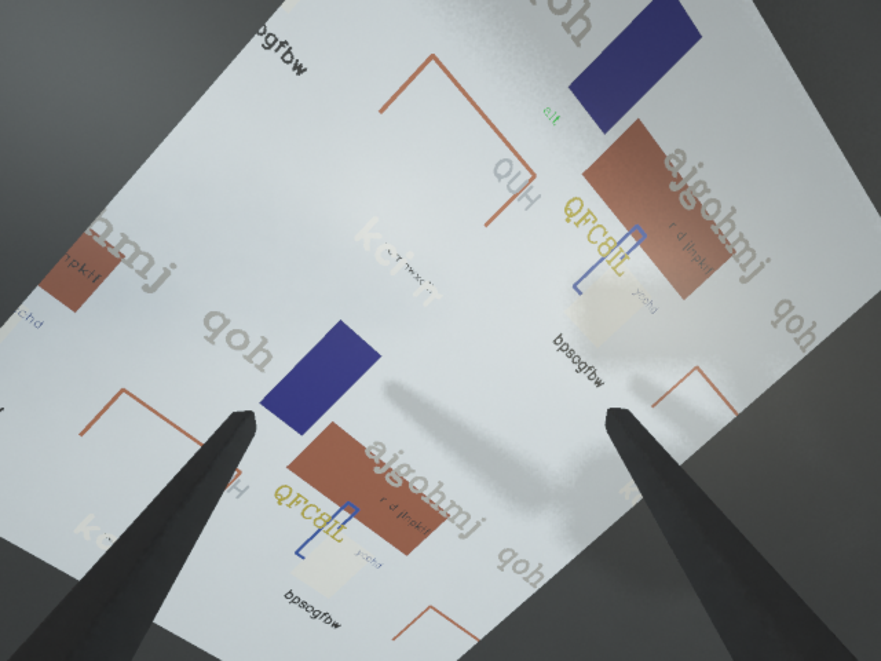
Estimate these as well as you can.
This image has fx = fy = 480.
Only counting the approach direction, the sheet of paper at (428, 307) is forward of the fingertip plane by 6 centimetres.
The gripper's remaining advance to be level with the surface at (117, 449) is 4 centimetres.
The side of the gripper that the surface at (233, 499) is on is the left.
Measured against the claw, the surface at (153, 249) lies left.
The surface at (153, 249) is at a depth of 15 centimetres.
Relative to the jaws, the side-to-side position of the surface at (117, 449) is 11 centimetres left.
In the gripper's camera frame, the direction toward the surface at (233, 499) is down.
